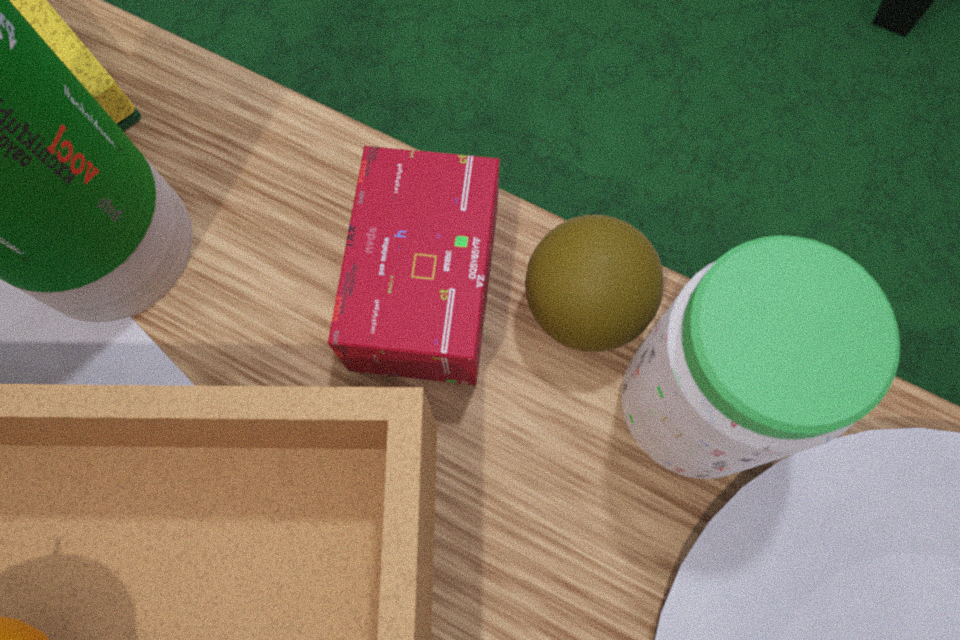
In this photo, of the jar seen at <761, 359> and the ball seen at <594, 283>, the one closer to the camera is the jar.
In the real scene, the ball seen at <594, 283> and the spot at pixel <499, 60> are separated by 109.9 centimeters, point to point.
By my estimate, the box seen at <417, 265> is 28.9 centimeters from the camera.
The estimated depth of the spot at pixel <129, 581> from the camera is 29.7 centimeters.
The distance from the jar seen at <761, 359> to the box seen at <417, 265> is 13.5 centimeters.
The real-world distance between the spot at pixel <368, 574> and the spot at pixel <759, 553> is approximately 15.5 centimeters.
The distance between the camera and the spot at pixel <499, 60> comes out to 128.6 centimeters.
